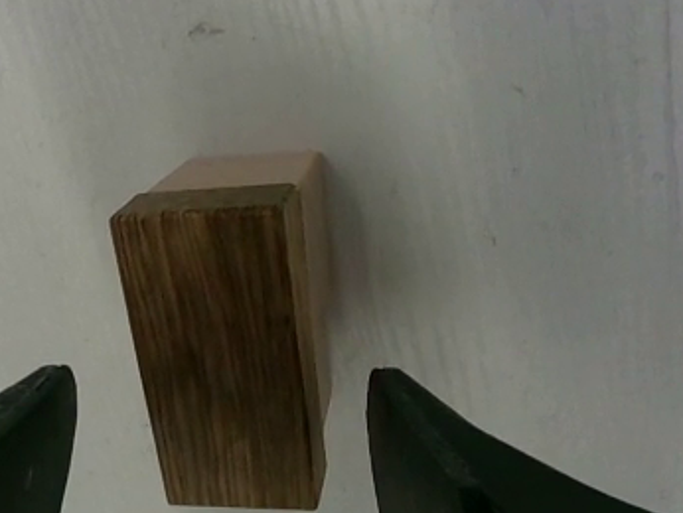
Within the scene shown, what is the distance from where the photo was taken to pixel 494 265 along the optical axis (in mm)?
165

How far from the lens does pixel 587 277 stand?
0.164m

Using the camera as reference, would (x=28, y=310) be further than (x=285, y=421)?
Yes

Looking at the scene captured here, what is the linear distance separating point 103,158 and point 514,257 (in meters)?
0.090

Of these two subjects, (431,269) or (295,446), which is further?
(431,269)

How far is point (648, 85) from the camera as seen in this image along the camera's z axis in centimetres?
15.0

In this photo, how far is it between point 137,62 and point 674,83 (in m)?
0.103

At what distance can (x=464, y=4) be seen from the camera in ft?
0.484

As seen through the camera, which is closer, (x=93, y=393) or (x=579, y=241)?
(x=579, y=241)

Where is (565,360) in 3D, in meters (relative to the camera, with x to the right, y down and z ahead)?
(0.048, 0.023, 0.171)

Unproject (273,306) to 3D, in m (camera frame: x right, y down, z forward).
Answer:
(-0.011, 0.008, 0.123)

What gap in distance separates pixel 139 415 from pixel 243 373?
0.073 meters

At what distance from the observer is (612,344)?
169 mm

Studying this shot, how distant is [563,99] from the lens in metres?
0.152

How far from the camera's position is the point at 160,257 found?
0.121 metres

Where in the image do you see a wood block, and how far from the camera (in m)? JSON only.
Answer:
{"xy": [224, 342], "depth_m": 0.126}

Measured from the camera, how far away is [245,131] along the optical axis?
159mm
